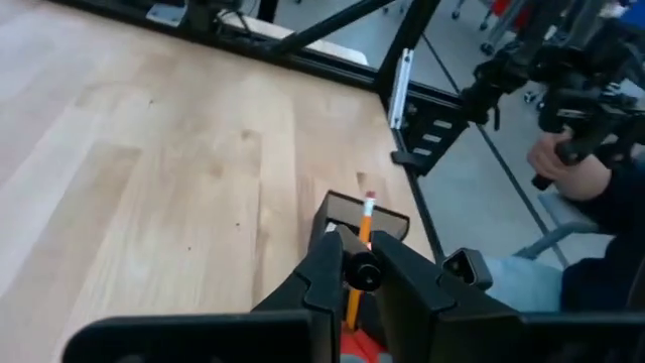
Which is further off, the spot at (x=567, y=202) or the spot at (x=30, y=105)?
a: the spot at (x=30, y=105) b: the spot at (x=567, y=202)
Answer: b: the spot at (x=567, y=202)
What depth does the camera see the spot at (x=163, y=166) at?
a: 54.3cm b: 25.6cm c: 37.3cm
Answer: c: 37.3cm
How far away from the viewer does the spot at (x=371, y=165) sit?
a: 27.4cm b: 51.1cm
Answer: b: 51.1cm
